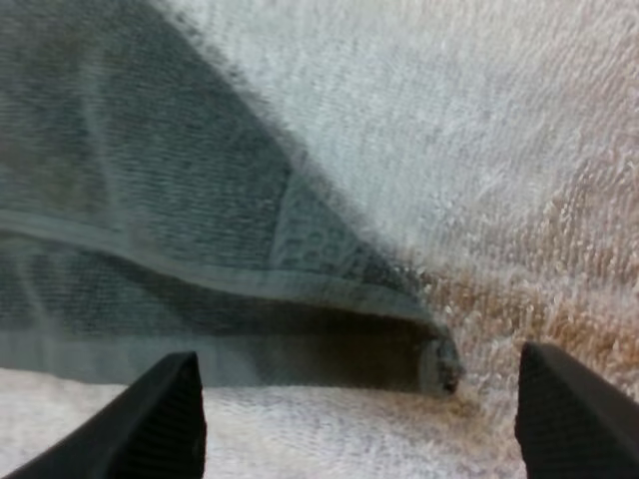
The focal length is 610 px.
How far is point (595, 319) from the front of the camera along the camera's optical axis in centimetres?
17.4

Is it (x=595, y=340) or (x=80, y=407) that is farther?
(x=80, y=407)

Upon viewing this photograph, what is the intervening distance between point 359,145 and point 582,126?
6.6cm

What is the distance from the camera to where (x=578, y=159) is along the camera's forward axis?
176mm

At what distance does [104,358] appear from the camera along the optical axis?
0.177 m

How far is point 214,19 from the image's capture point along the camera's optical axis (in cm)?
21.2

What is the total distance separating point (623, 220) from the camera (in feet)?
0.567

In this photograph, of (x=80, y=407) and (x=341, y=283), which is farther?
(x=80, y=407)

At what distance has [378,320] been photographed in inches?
7.57

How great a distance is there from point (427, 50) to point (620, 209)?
0.243ft

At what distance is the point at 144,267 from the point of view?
16.8 cm

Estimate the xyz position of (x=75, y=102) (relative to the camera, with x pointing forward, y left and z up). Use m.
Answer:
(0.174, 0.071, 0.042)

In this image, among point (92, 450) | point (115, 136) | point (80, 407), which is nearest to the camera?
point (92, 450)

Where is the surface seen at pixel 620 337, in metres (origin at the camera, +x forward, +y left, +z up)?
(0.173, -0.083, -0.025)

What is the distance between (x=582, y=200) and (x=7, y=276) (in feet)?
0.562

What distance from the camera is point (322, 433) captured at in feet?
0.663

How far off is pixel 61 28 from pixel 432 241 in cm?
12.6

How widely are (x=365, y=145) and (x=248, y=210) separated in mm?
52

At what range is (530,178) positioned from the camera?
7.10 inches

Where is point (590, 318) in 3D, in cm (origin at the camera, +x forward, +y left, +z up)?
(17.5, -7.5, -2.0)

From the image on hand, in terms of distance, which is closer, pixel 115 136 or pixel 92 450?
pixel 92 450

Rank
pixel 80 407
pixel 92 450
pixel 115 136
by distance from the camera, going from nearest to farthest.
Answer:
pixel 92 450, pixel 115 136, pixel 80 407

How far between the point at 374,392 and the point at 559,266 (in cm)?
6.9
